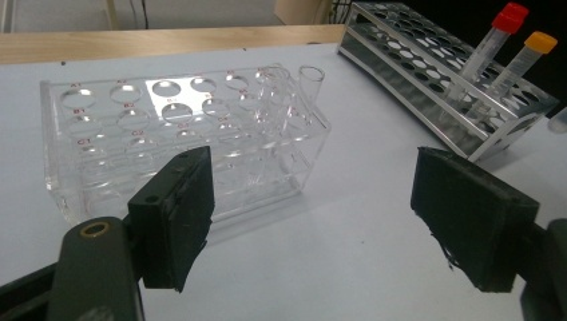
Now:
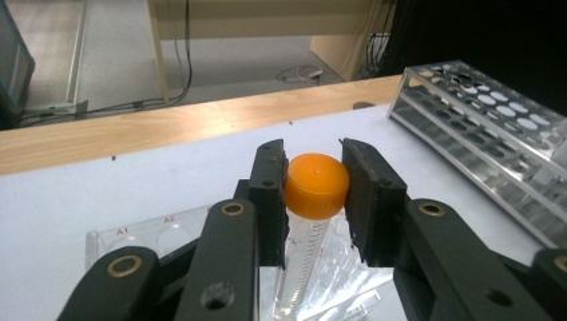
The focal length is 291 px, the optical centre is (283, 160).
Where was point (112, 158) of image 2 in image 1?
[62, 63]
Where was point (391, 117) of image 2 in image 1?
[339, 52]
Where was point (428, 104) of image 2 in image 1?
[371, 38]
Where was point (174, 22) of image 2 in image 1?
out of view
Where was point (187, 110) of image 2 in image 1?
[141, 34]
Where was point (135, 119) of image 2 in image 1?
[85, 37]
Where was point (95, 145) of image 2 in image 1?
[41, 55]
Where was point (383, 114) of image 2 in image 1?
[332, 50]
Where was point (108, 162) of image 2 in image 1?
[58, 66]
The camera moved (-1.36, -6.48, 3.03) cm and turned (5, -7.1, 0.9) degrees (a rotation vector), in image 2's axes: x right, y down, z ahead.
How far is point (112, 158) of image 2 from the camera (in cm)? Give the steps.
Same point in image 1: (62, 63)
Lens distortion: small
Without the rotation = (62, 63) rotated by (-5, 7.1, -0.9) degrees = (117, 100)
Shift in y = 100 − 158 = -58 px
Pixels from centre = 100 − 160 = -60 px
Depth = (focal length × move down − pixels from centre × move ahead) ÷ shift = (291 × (-6.48) − (-60) × 3.03) ÷ (-58) = (-1885.68 − (-181.8)) ÷ (-58) = -1703.88 ÷ (-58) = 29.4 cm
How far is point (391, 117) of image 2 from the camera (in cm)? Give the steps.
Same point in image 1: (339, 52)
Lens distortion: small
Without the rotation = (339, 52) rotated by (-5, 7.1, -0.9) degrees = (374, 76)
Shift in y = 76 − 117 = -41 px
Pixels from centre = 76 − 160 = -84 px
Depth = (focal length × move down − pixels from centre × move ahead) ÷ shift = (291 × (-6.48) − (-84) × 3.03) ÷ (-41) = (-1885.68 − (-254.52)) ÷ (-41) = -1631.16 ÷ (-41) = 39.8 cm
